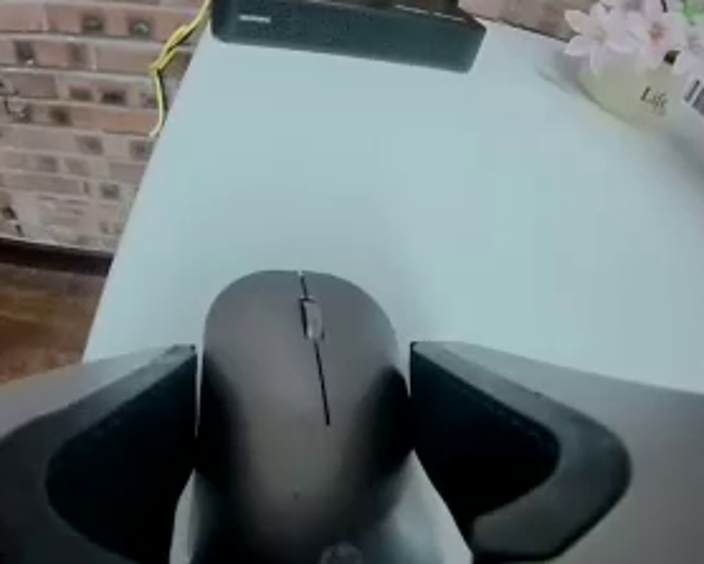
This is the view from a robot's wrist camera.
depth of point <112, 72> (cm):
47.6
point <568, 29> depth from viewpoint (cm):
53.5
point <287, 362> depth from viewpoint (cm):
11.6
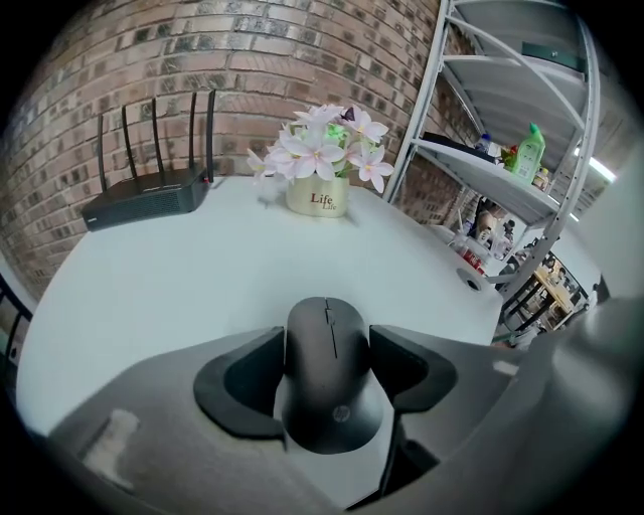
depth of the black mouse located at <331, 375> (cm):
8.6
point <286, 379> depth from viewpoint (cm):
9.4
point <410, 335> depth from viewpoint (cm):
8.2
